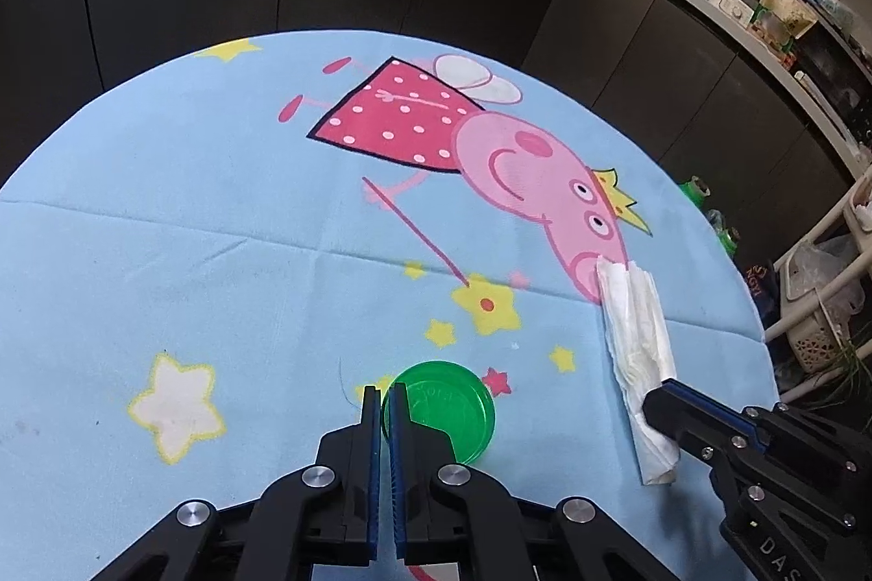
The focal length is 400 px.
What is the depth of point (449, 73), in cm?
27.2
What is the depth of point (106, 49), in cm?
40.7
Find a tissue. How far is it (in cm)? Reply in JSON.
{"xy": [638, 348], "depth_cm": 15.2}
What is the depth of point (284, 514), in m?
0.064
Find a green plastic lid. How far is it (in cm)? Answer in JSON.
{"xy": [446, 410], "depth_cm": 12.9}
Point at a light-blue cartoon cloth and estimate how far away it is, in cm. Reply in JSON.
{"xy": [167, 257], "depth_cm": 15.3}
